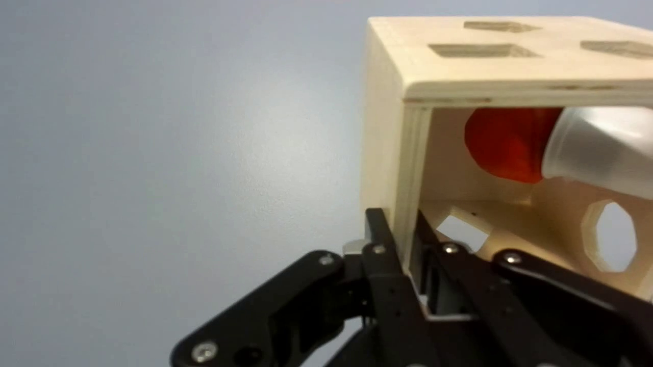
the surface at (338, 105)/the surface at (506, 316) farther from lens = the surface at (338, 105)
depth to the surface at (193, 263) = 0.467 m
farther of the surface at (508, 259) and the surface at (520, 336) = the surface at (508, 259)
lens-to-surface at (515, 323) distance = 0.085 m
camera-to-surface at (258, 265) distance = 0.464 m
d(the surface at (515, 323), the surface at (258, 265)) = 0.407 m
